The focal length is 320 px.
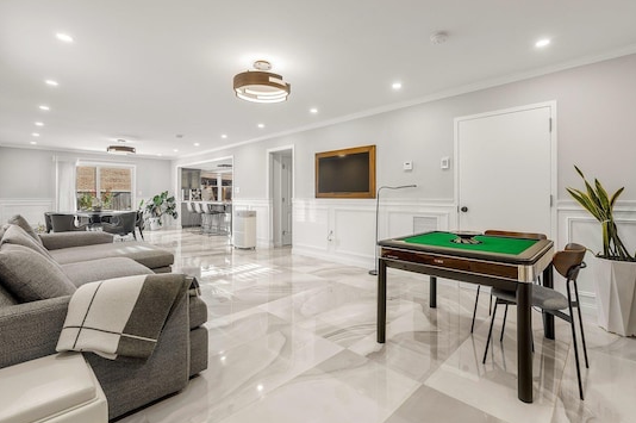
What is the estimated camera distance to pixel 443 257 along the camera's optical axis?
2116mm

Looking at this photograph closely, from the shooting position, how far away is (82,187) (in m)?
10.2

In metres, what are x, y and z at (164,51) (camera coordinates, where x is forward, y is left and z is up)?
(2.99, 1.44, 1.51)

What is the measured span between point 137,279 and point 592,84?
4.15 metres

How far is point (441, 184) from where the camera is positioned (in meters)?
4.09

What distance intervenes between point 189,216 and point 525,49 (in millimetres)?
11210

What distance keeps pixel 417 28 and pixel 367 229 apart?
3.12m

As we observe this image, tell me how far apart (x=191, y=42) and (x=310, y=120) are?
3004mm

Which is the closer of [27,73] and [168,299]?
[168,299]

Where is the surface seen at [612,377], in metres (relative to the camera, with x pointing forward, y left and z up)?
(1.99, -1.89, -1.06)

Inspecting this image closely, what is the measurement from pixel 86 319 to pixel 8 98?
492cm

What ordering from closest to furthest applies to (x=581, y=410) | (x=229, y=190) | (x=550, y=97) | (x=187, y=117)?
(x=581, y=410)
(x=550, y=97)
(x=187, y=117)
(x=229, y=190)

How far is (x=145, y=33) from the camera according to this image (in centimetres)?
266

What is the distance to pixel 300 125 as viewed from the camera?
5997 mm

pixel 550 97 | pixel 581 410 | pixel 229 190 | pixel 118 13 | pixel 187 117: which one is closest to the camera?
pixel 581 410

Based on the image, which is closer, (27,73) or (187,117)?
(27,73)

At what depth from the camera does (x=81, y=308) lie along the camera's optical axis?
5.11 feet

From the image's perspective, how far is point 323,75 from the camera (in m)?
3.52

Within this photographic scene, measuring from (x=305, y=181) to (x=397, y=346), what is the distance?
13.4 ft

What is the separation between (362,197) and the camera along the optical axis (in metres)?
5.06

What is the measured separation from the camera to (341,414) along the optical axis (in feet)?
5.71

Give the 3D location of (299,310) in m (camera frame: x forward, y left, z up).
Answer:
(3.25, 0.18, -0.98)

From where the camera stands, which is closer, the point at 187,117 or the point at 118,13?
the point at 118,13
